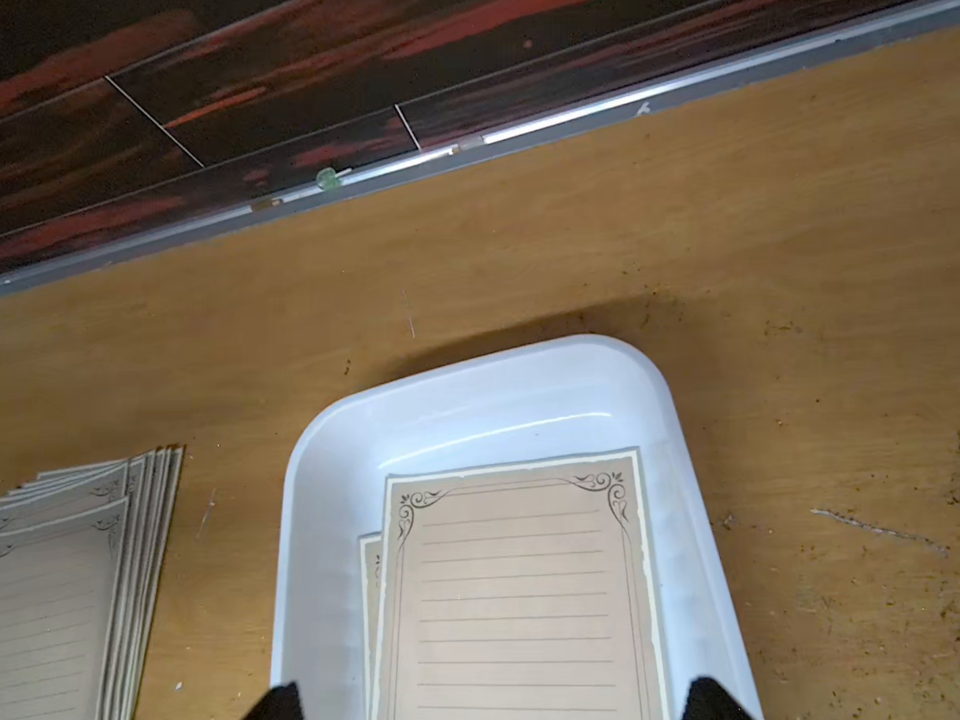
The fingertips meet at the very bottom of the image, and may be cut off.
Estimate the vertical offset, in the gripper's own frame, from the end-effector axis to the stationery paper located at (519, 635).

down by 7.0 in

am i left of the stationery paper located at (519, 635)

yes

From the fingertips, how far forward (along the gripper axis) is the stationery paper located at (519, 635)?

6.9 in

